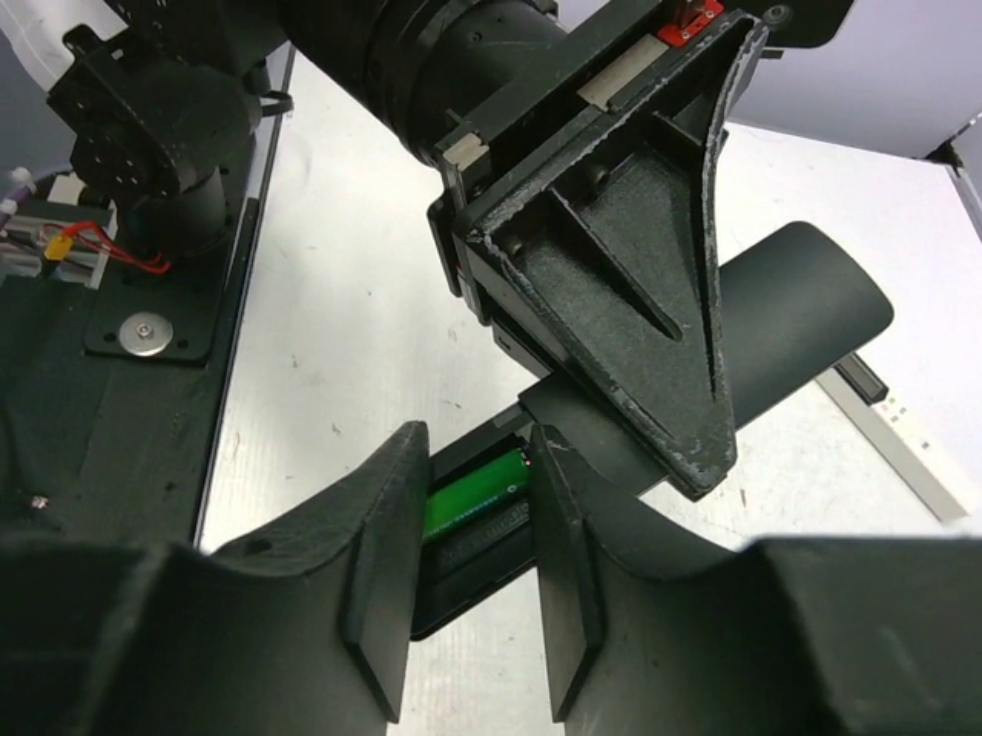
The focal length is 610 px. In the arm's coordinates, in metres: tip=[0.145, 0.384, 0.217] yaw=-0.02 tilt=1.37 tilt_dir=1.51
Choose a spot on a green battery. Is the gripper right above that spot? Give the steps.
Green battery: at (476, 494)
Where the gripper would land: (475, 443)
Offset right in the picture ≈ 0.001 m
Offset up in the picture ≈ -0.013 m
Picture right, in the arm's axes = (cos(yaw), sin(yaw)) = (cos(-0.02), sin(-0.02)) = (1.000, -0.020)
Picture up, in the arm's axes = (-sin(yaw), cos(yaw)) = (0.020, 1.000)
Move = offset right · picture right + offset up · picture up = 0.001 · (1.000, -0.020) + (-0.013) · (0.020, 1.000) = (0.001, -0.013) m
Goal = tip + move = (0.145, 0.384) + (0.001, -0.013) = (0.146, 0.371) m
Length of the move = √(0.001² + (-0.013)²) = 0.013 m
Lined up (within 0.02 m)? 0.013 < 0.02, so yes
